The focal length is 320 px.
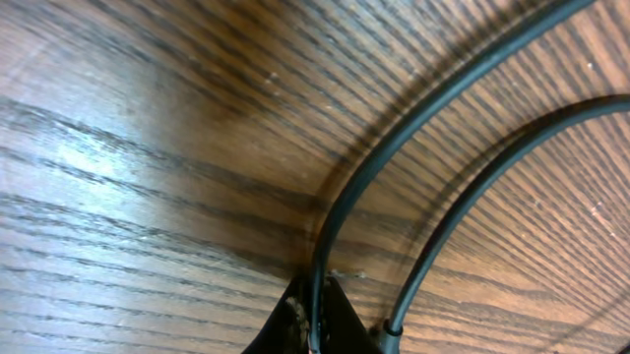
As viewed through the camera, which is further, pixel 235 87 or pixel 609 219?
pixel 609 219

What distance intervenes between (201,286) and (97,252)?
27 millimetres

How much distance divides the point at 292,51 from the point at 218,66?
0.047 ft

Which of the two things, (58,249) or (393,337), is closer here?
(58,249)

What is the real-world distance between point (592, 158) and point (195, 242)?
0.371 ft

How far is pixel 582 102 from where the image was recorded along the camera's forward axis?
8.0cm

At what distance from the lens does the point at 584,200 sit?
3.96 inches

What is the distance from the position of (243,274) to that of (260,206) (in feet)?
0.08

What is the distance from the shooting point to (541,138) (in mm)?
81

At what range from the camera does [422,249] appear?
0.10m

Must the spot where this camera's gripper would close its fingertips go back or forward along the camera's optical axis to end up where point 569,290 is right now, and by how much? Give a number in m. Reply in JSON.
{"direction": "forward", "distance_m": 0.033}

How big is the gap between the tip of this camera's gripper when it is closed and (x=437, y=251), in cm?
3.9

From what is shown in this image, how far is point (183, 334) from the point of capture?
9.8cm

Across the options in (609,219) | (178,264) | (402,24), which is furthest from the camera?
(609,219)

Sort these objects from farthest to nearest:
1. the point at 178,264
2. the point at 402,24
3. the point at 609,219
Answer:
1. the point at 609,219
2. the point at 178,264
3. the point at 402,24

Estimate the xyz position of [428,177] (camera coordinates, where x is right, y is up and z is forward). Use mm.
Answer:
(29, 0, 83)

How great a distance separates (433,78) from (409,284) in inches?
2.56

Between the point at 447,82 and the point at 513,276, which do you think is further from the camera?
the point at 513,276

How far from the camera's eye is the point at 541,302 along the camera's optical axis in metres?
0.13

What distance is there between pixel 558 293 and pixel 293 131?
0.430 feet

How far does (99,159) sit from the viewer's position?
65mm

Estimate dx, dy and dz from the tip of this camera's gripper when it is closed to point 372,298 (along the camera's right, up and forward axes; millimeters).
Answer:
(20, -6, 11)

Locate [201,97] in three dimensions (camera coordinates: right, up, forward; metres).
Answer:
(-0.022, 0.016, 0.062)

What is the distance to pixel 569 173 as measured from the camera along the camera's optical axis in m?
0.09

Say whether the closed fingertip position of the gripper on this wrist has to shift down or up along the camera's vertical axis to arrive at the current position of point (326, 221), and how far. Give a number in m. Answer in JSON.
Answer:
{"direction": "up", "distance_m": 0.022}

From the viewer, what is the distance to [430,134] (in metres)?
0.08

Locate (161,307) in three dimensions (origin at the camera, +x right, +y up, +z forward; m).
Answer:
(-0.044, -0.037, 0.090)
